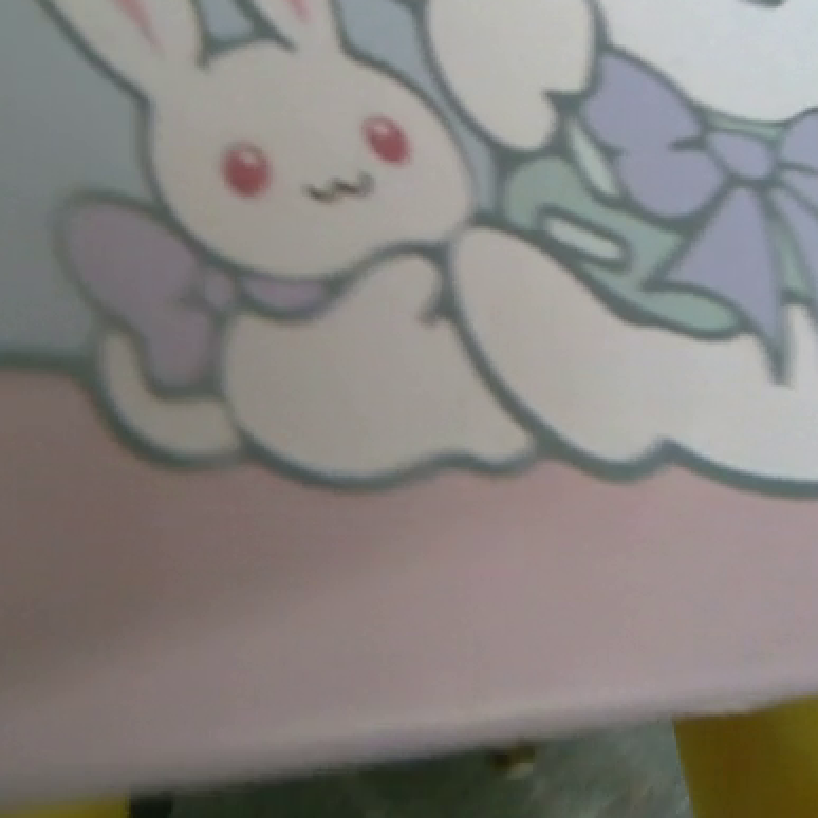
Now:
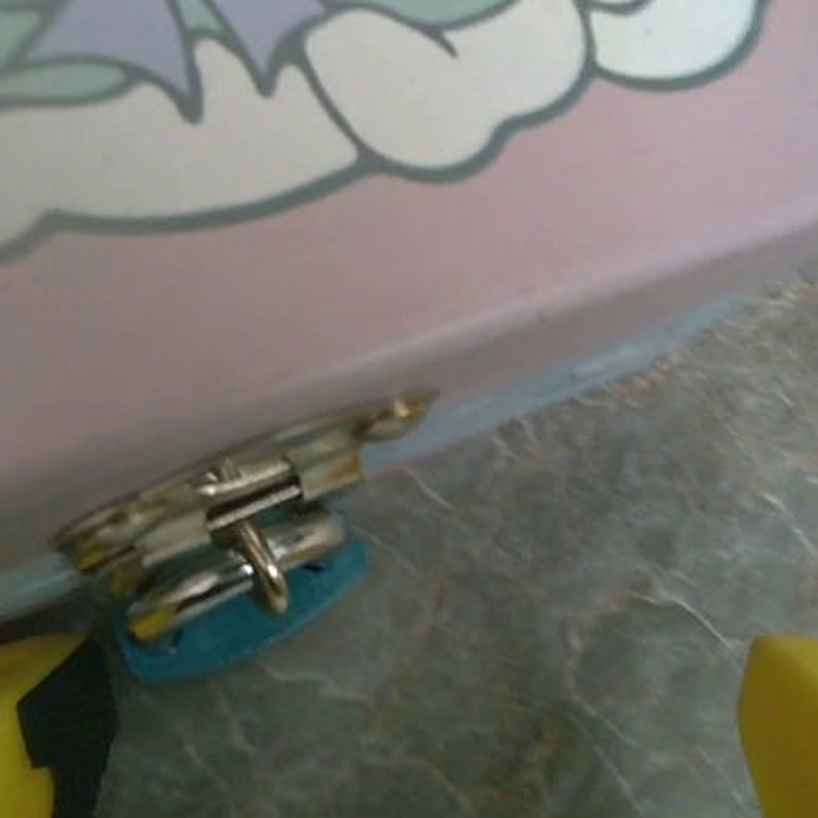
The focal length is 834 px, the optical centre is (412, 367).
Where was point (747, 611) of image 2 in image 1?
out of view
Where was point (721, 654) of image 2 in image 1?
out of view
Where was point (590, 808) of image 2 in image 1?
out of view
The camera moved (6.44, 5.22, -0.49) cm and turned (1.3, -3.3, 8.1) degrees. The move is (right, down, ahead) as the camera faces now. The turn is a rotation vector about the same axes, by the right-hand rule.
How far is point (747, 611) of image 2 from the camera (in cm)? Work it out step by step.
Same point in image 1: out of view, so can't triangulate
Depth by eye ≈ 12.5 cm
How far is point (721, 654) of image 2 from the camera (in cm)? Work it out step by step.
Same point in image 1: out of view, so can't triangulate
Depth by eye ≈ 12.1 cm
